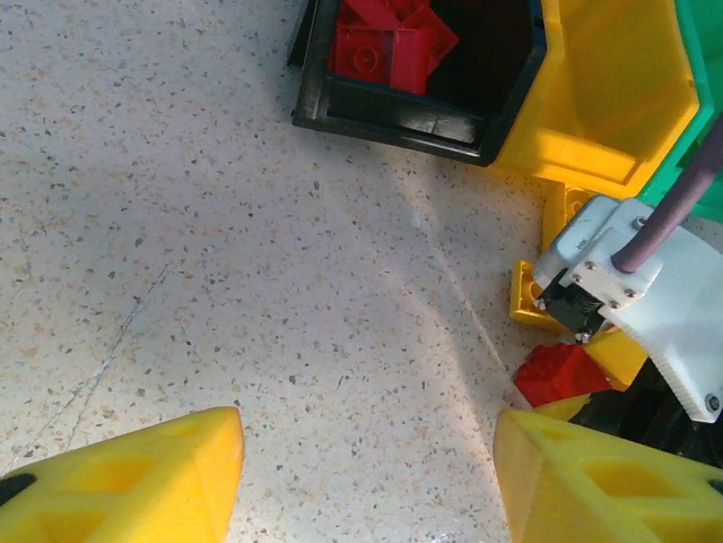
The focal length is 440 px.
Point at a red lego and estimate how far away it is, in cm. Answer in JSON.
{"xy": [558, 372], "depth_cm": 24.3}
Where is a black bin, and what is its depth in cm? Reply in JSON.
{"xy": [460, 121], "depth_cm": 24.1}
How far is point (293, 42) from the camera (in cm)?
23.8
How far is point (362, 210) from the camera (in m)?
0.253
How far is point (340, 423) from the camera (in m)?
0.219
